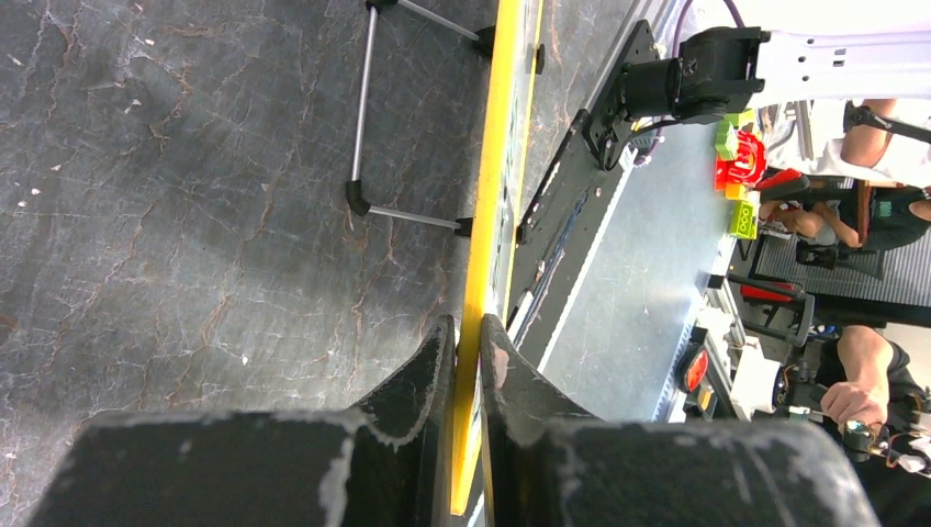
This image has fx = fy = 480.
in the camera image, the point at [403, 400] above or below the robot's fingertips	below
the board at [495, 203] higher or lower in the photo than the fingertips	higher
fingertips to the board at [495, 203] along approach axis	2 centimetres
